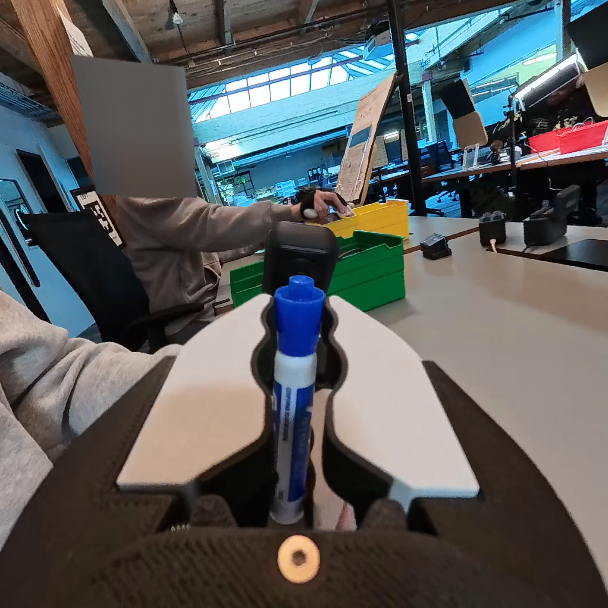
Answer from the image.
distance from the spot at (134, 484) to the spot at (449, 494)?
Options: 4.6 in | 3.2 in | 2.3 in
2.3 in
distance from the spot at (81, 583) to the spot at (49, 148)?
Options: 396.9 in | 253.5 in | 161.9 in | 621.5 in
253.5 in
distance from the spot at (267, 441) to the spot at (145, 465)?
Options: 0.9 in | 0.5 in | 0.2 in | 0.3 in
0.9 in
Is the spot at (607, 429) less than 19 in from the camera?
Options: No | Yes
Yes
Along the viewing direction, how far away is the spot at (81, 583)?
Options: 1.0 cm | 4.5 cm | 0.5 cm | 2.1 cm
4.5 cm
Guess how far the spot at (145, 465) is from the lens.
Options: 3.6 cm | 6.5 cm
6.5 cm
